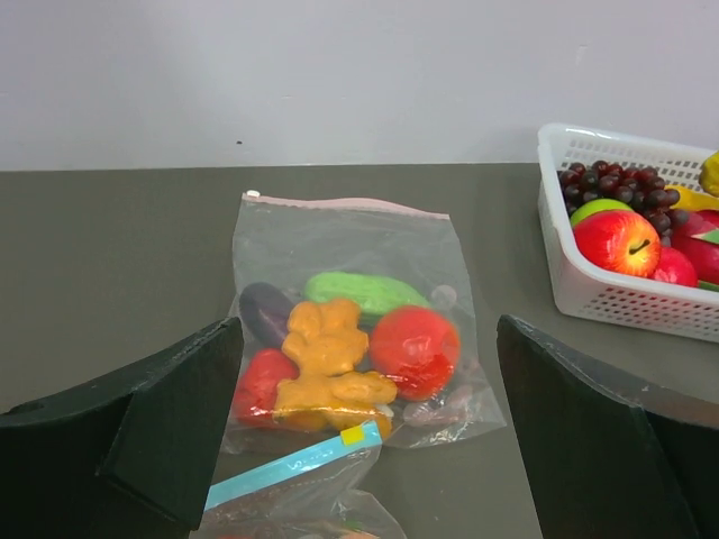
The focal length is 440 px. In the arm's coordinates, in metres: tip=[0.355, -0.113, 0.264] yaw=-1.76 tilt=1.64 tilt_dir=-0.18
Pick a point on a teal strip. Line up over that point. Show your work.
Teal strip: at (322, 454)
Where the gripper would land: (330, 525)
Offset right in the picture ≈ -0.011 m
Offset up in the picture ≈ 0.023 m
Picture right, in the arm's axes = (cos(yaw), sin(yaw)) = (cos(-1.76), sin(-1.76)) = (-0.188, -0.982)
Picture up, in the arm's axes = (-sin(yaw), cos(yaw)) = (0.982, -0.188)
Move = offset right × picture right + offset up × picture up = -0.011 × (-0.188, -0.982) + 0.023 × (0.982, -0.188) = (0.025, 0.006) m
New position = tip + move = (0.355, -0.113) + (0.025, 0.006) = (0.380, -0.107) m
Distance to move = √(0.025² + 0.006²) = 0.026 m
Lined up already (within 0.02 m)? 0.026 ≥ 0.02, so no
